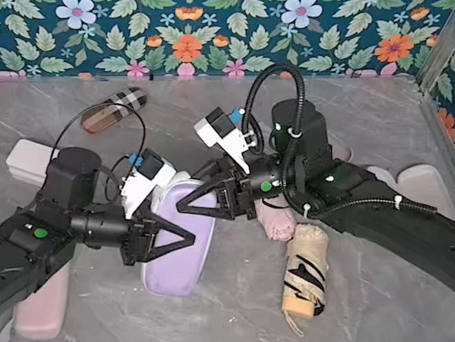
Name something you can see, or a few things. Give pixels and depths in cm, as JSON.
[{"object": "beige black striped umbrella", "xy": [309, 245], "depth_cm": 91.2}]
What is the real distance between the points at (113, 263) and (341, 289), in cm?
41.4
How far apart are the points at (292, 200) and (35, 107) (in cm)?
71.4
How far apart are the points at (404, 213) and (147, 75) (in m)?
0.780
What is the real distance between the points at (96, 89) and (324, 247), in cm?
62.3
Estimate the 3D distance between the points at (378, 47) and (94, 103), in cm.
68.5
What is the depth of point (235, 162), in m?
0.681
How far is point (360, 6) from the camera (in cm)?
111.0
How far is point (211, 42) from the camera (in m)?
1.193
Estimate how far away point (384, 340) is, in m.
0.844
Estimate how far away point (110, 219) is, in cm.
67.1
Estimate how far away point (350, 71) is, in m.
1.256
